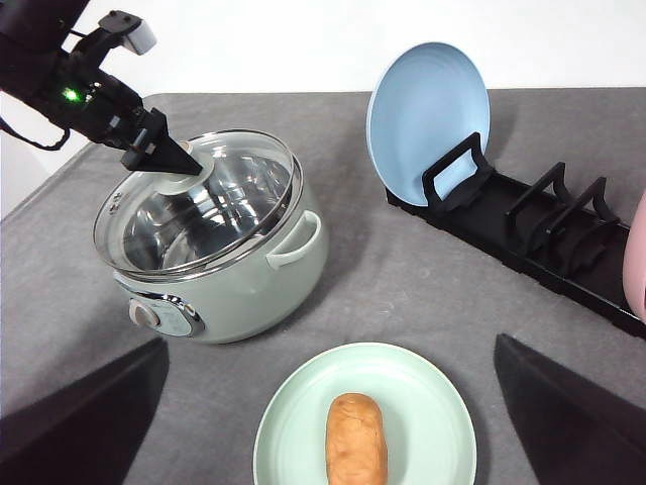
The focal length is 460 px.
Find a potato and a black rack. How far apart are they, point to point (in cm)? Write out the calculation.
Potato: at (355, 444), depth: about 38.2 cm
Black rack: at (577, 263), depth: about 49.7 cm
Difference in the image plane: about 28.6 cm
Depth difference = 49.7 - 38.2 = 11.5 cm
Straight-line distance = sqrt(difference in the image plane^2 + depth difference^2) = sqrt(28.6^2 + 11.5^2) = 30.8 cm
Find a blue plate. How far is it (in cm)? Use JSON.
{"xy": [429, 101], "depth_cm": 60.0}
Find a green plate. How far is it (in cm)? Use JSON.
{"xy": [427, 421], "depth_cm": 42.7}
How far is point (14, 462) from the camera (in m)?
0.07
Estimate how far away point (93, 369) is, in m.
0.57
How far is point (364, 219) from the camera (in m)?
0.65
